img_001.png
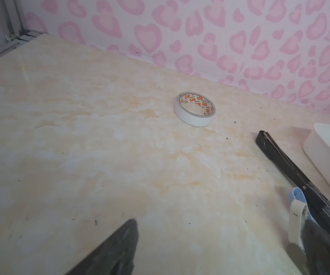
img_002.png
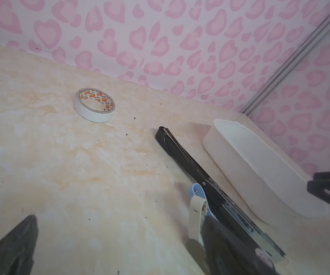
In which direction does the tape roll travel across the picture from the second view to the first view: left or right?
right
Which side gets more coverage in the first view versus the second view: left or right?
left
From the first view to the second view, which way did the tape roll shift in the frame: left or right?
left
